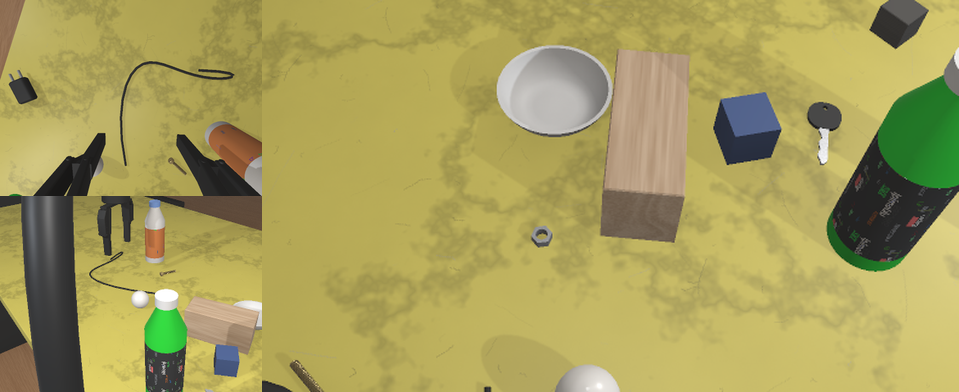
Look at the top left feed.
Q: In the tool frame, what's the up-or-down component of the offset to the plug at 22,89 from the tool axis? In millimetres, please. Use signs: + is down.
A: -51
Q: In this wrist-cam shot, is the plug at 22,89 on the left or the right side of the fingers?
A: left
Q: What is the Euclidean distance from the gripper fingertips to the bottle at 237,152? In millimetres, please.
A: 130
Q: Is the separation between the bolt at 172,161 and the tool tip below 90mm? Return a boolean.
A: false
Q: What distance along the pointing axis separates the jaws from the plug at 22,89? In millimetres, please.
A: 85
